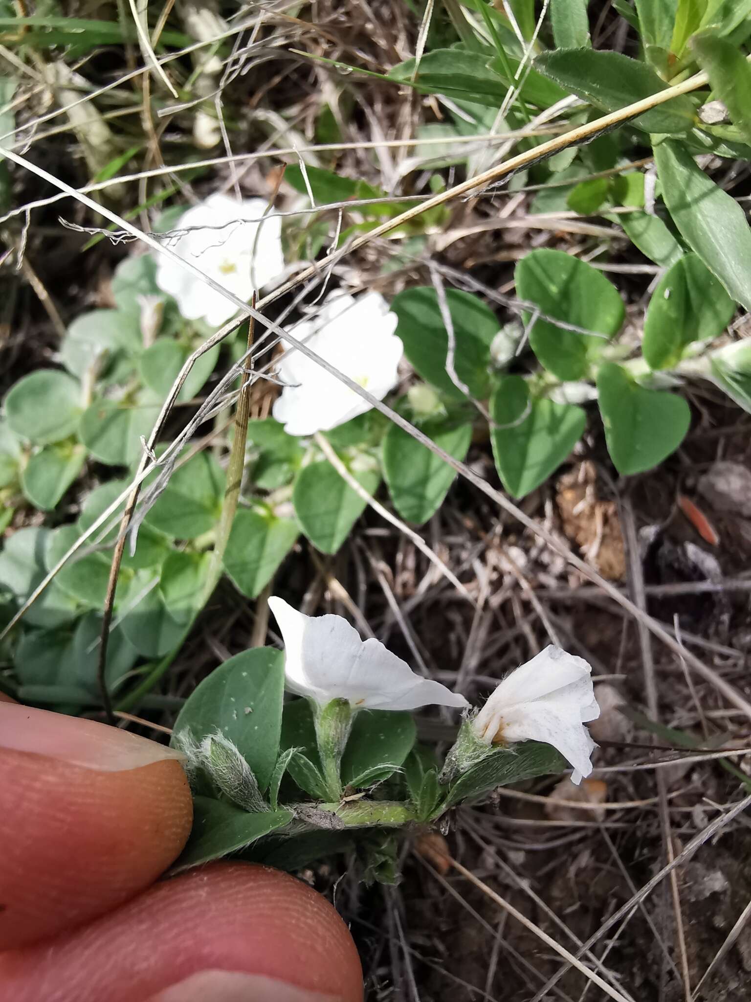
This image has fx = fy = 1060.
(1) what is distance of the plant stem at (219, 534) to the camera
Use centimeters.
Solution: Roughly 13.5 cm.
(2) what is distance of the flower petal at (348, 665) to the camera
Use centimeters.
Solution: Roughly 10.8 cm.
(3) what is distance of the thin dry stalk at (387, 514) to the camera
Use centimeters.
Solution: Roughly 13.3 cm.
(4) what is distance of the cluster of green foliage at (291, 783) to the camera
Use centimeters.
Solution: Roughly 12.2 cm.
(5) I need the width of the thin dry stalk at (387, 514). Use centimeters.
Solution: Somewhere near 0.1 cm.
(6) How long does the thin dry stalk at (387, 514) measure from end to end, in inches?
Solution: I'd guess 1.2 in.
